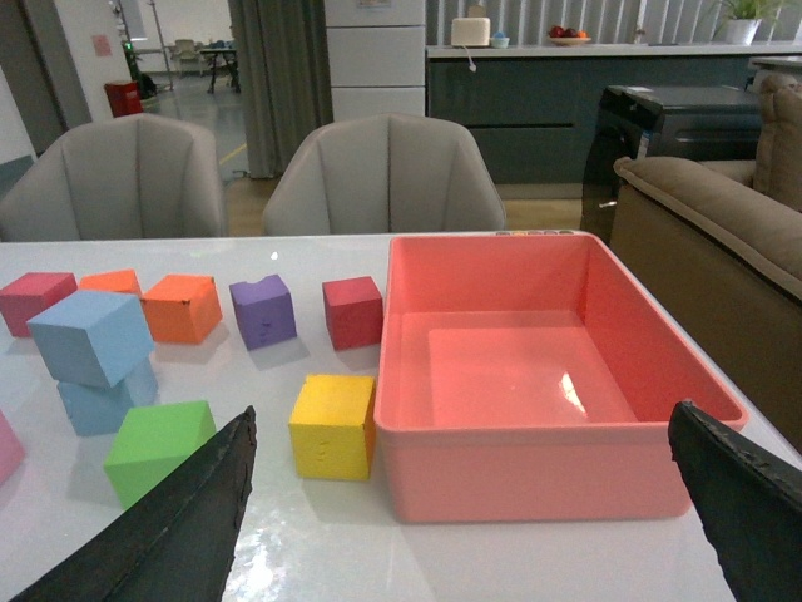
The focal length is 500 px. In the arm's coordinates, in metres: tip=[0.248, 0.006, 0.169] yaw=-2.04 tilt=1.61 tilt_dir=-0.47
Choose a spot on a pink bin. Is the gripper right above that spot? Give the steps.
Pink bin: pixel (552, 376)
Where the gripper would land: below the image
Offset right in the image ≈ 0.141 m
Offset up in the image ≈ 0.351 m
Image right, in the arm's axes = (cos(yaw), sin(yaw)) = (cos(-2.04), sin(-2.04)) = (-0.452, -0.892)
Image up, in the arm's axes = (-sin(yaw), cos(yaw)) = (0.892, -0.452)
Move = offset right * image right + offset up * image up = 0.141 * (-0.452, -0.892) + 0.351 * (0.892, -0.452) = (0.249, -0.284) m
New position = tip + move = (0.248, 0.006) + (0.249, -0.284) = (0.497, -0.278) m
Length of the move = sqrt(0.249^2 + (-0.284)^2) = 0.378 m
Lined up (within 0.02 m)? 0.378 >= 0.02, so no
